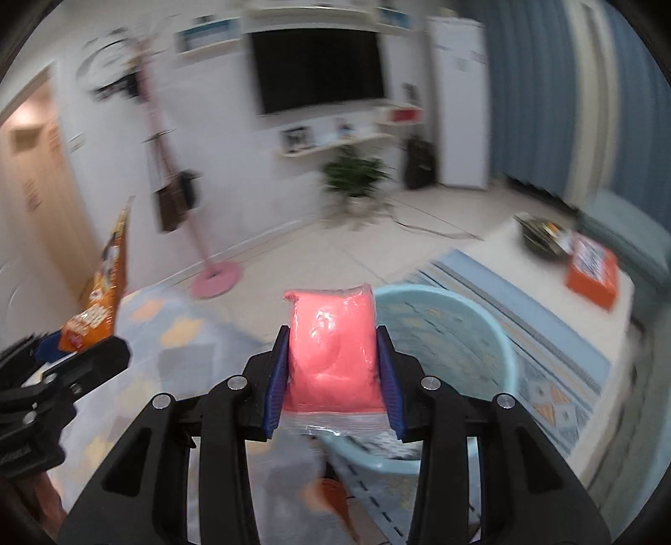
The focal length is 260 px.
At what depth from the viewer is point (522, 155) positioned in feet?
5.77

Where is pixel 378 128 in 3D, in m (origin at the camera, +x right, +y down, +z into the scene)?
(0.349, -1.179, 1.864)

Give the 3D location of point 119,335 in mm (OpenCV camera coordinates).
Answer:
(-295, 85, 251)

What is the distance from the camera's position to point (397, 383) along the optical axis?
77mm

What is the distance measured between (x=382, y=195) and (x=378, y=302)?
2.00m

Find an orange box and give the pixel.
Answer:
(593,270)

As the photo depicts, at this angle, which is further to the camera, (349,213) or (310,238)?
(349,213)

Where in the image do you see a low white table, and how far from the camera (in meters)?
(545, 285), 0.626 meters

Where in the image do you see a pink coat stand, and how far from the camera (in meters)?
[214, 276], 1.561 meters

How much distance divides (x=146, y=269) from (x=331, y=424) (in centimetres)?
190.6

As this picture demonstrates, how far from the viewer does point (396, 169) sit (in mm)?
2143

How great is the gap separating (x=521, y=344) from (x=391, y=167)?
194.8 centimetres

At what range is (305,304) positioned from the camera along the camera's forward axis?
0.10 meters

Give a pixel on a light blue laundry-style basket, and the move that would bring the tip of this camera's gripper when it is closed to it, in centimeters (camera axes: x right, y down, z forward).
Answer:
[453,335], offset (17.9, 5.9, 23.0)

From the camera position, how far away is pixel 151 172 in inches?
47.12

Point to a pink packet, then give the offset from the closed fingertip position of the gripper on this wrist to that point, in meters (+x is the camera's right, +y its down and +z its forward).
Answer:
[331,348], offset (-0.003, -0.008, -0.035)

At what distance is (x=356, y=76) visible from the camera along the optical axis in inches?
58.24

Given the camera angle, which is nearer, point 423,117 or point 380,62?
point 380,62

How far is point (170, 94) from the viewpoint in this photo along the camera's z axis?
102.6 centimetres

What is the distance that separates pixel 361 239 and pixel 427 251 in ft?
1.46

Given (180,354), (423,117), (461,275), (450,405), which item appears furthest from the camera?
(423,117)

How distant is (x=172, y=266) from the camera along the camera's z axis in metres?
1.56
